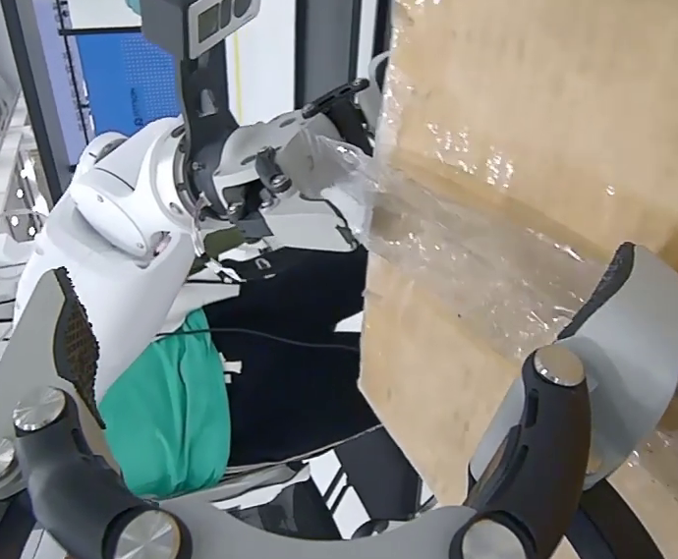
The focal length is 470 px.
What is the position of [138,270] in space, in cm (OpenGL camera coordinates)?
(-15.6, 0.4, -35.6)

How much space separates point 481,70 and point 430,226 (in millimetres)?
56

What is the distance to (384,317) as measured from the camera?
8.48 inches

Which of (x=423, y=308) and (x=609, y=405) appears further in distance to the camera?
(x=423, y=308)

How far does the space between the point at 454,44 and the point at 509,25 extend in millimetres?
22

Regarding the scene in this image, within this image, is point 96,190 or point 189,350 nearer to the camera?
point 96,190

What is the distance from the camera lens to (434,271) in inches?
6.79

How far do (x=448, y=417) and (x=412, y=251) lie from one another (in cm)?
6.7

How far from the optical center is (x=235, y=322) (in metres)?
0.748

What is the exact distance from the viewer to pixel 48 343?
96 mm

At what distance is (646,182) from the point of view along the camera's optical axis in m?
0.099

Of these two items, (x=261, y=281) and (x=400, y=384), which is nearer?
(x=400, y=384)

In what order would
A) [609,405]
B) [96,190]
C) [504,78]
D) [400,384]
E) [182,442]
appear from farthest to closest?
1. [182,442]
2. [96,190]
3. [400,384]
4. [504,78]
5. [609,405]

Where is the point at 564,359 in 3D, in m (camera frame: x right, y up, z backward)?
(0.035, -0.013, -0.076)

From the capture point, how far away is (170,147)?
0.300 metres

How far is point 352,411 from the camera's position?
0.793m

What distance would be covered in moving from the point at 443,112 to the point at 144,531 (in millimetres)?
133

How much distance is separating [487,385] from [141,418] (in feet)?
2.119

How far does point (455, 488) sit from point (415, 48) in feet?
0.552

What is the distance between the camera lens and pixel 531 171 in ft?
0.412

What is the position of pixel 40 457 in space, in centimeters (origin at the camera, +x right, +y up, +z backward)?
(-4.5, -2.7, -7.2)

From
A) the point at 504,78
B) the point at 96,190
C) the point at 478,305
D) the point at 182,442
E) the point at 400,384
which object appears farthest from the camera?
the point at 182,442

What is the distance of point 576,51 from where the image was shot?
10.3 centimetres
